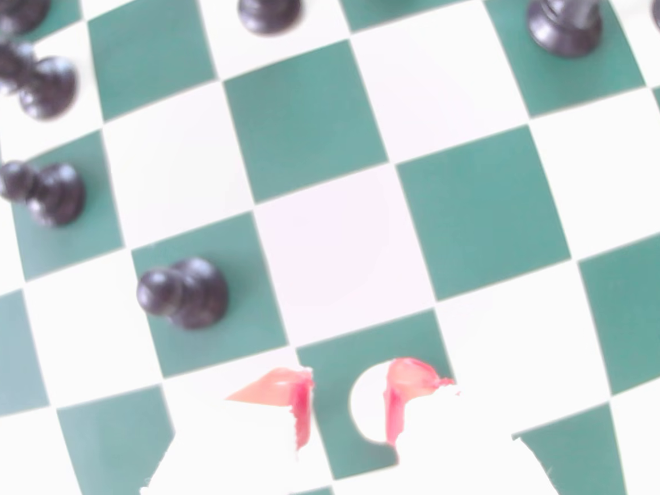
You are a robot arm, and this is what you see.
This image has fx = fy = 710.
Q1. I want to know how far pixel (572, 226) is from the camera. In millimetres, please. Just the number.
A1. 169

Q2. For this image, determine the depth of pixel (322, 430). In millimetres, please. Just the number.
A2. 174

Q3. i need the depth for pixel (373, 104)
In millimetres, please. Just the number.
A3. 180

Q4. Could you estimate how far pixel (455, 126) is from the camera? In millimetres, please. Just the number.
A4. 176

